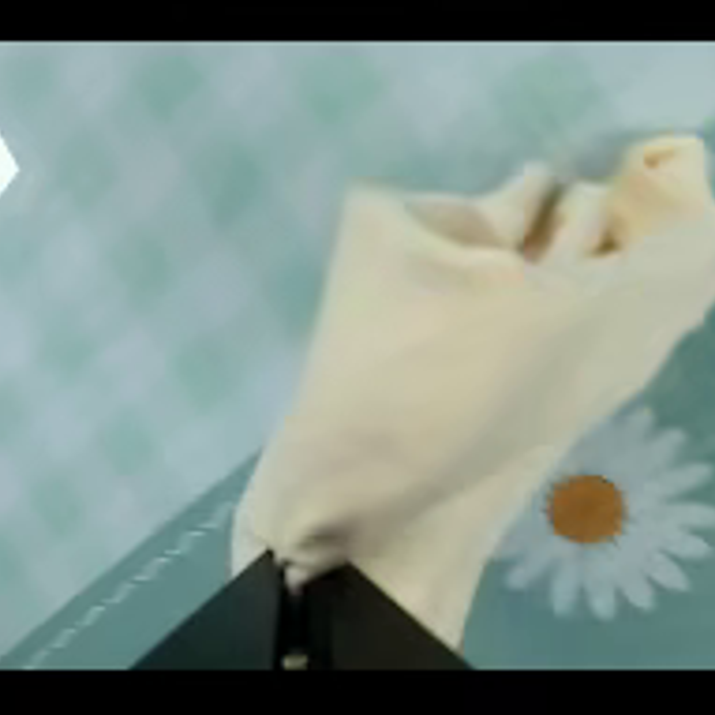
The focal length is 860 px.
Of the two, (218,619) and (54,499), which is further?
(54,499)

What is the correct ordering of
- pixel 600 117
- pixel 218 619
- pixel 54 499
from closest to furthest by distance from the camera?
1. pixel 218 619
2. pixel 600 117
3. pixel 54 499

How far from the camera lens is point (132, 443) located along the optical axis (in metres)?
0.57

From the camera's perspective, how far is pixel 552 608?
1.568 feet

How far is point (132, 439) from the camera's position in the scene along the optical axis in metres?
0.57

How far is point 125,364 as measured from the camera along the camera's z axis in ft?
1.83

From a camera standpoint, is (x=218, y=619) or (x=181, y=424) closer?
(x=218, y=619)

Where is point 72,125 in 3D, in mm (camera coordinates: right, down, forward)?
(-179, -147, 538)

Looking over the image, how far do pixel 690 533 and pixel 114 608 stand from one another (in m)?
0.38

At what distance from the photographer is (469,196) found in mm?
459

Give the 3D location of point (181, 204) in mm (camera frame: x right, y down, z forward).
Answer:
(-107, -94, 522)

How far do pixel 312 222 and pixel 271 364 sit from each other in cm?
8.9

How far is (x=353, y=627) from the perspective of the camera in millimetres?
146

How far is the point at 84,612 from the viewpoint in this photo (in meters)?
0.60

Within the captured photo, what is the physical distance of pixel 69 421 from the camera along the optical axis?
0.58 m

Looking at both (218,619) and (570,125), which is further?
(570,125)

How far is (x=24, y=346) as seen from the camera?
0.58 m

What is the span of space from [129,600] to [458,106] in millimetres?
392

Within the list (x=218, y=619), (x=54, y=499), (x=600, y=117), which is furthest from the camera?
(x=54, y=499)

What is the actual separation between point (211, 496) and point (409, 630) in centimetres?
42.3

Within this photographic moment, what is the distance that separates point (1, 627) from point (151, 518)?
175 mm

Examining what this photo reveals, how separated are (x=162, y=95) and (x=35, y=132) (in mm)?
97

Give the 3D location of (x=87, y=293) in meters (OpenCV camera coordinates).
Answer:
(-0.178, -0.042, 0.557)
